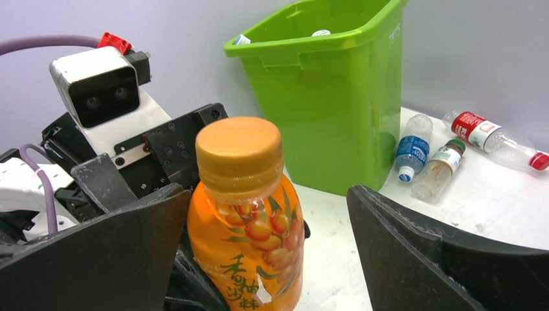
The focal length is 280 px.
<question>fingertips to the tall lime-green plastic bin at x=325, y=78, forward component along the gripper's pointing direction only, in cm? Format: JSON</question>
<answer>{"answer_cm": 31.2}</answer>
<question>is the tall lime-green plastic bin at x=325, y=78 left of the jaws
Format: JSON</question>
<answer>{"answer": false}</answer>
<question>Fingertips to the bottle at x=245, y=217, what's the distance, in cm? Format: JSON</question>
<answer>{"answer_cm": 2.7}</answer>
